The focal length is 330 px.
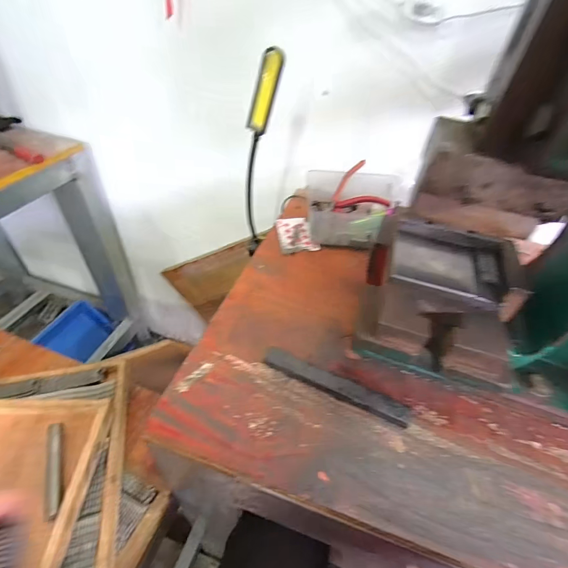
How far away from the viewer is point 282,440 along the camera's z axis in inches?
11.73

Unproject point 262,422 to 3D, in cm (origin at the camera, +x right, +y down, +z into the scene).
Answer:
(-2.0, 13.0, 30.9)

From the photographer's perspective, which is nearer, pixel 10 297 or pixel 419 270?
pixel 419 270

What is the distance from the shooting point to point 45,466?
0.397 metres

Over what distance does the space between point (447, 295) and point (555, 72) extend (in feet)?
0.559

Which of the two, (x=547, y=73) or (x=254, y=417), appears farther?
(x=254, y=417)

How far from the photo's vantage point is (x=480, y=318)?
0.939 ft

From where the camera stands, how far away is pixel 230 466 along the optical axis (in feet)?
0.951

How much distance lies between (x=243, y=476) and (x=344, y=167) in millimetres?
501

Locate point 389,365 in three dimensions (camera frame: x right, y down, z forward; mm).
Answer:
(118, 91, 367)

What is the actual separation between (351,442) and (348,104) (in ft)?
1.617

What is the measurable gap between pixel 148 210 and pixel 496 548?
85.6 centimetres

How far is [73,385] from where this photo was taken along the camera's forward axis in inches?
19.72

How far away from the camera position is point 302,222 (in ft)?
1.807

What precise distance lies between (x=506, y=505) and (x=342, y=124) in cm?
53.9

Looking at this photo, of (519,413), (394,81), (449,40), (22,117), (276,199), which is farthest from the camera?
(22,117)

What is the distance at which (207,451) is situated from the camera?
0.958 feet

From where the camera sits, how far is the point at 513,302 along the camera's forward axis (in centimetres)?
28.8

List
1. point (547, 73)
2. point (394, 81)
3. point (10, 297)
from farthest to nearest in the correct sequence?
point (10, 297)
point (394, 81)
point (547, 73)

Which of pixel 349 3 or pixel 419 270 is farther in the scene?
pixel 349 3

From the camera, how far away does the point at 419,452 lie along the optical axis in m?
0.300

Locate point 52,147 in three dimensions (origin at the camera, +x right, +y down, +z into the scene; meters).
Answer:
(-0.491, -0.290, 0.697)

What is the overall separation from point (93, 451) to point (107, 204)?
2.067 feet
